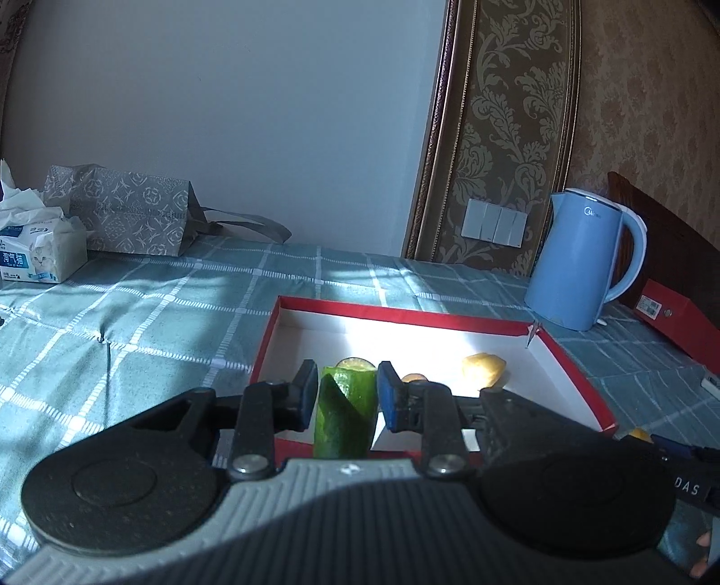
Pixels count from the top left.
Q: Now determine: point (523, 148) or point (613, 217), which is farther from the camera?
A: Point (523, 148).
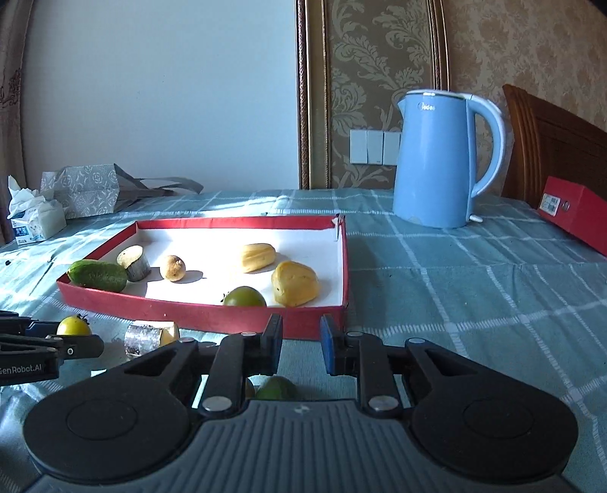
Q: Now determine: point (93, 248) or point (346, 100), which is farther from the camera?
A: Point (346, 100).
